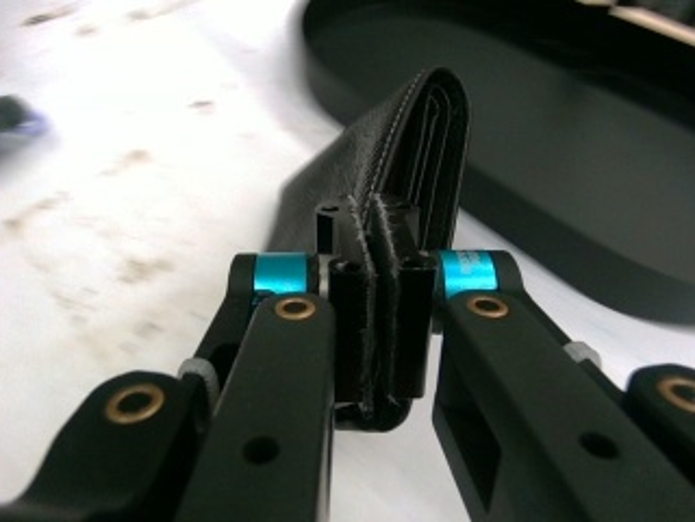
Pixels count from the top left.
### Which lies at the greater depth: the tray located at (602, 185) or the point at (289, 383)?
tray located at (602, 185)

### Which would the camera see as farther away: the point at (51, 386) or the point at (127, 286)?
point at (127, 286)

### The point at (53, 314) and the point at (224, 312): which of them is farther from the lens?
point at (53, 314)

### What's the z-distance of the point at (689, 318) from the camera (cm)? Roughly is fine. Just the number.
19

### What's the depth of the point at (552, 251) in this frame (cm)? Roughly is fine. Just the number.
20

